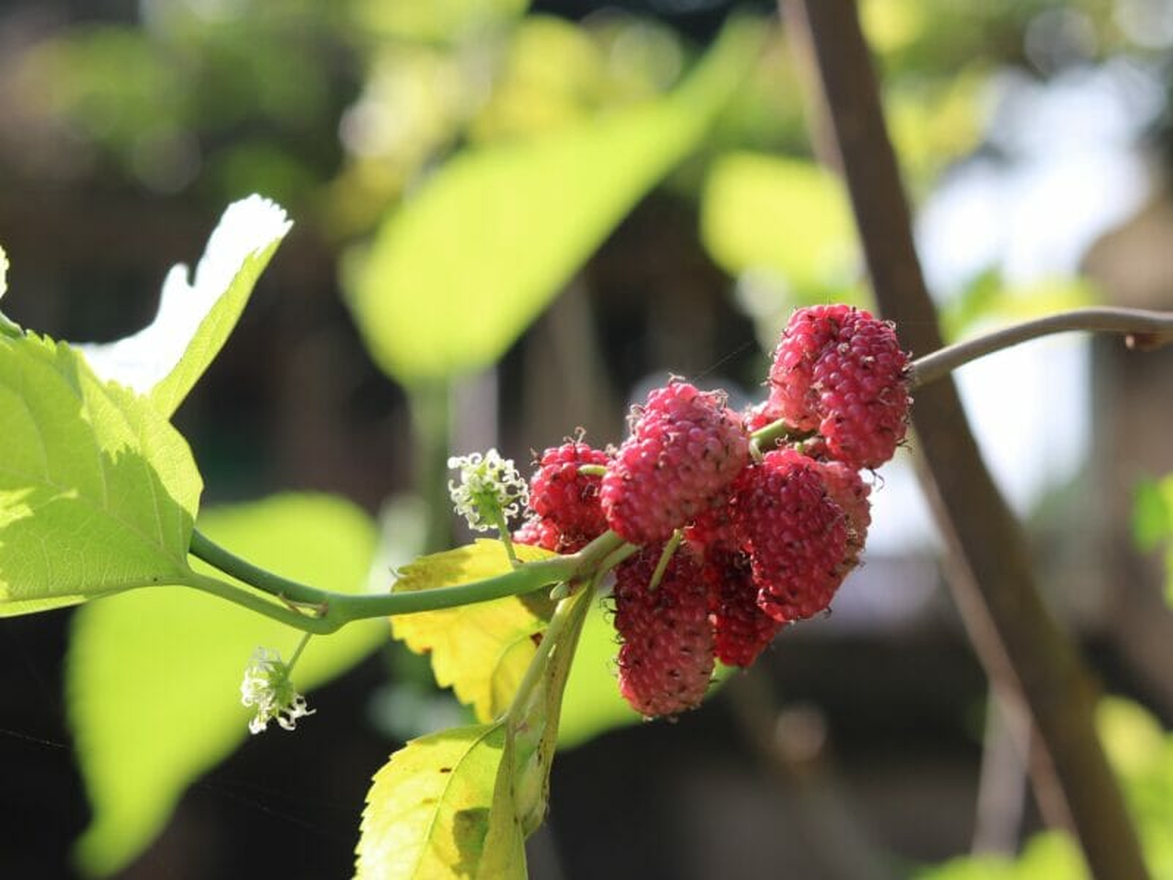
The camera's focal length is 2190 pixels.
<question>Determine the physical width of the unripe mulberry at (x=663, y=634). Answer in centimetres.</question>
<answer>1.1 cm</answer>
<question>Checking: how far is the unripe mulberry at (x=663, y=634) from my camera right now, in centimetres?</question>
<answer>26.0 cm</answer>
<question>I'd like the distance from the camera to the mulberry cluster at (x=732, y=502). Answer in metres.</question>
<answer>0.263 m</answer>
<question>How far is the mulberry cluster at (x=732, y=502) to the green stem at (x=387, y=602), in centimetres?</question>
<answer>4.6 cm</answer>
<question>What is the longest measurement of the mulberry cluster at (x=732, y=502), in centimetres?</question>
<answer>4.8 cm</answer>
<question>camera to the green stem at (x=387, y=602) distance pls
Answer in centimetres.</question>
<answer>24.3 cm</answer>
